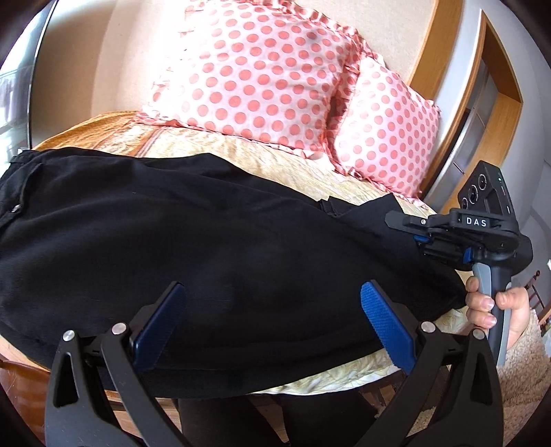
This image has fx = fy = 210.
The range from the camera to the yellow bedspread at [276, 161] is 41cm.
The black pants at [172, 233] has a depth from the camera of 16cm.
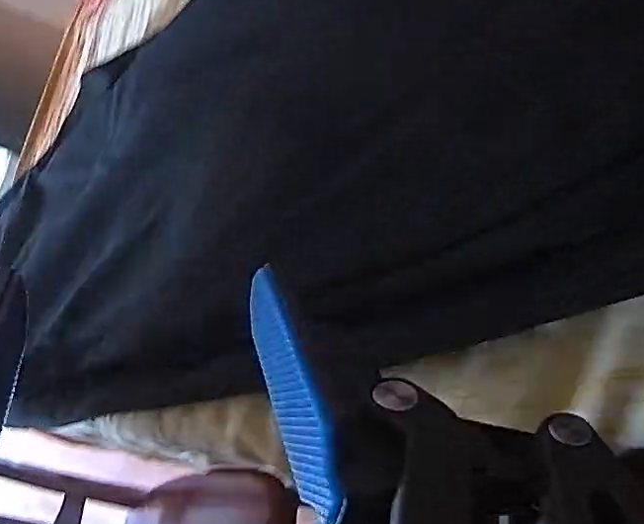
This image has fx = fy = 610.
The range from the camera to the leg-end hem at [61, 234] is 38cm.
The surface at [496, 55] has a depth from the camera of 15cm.
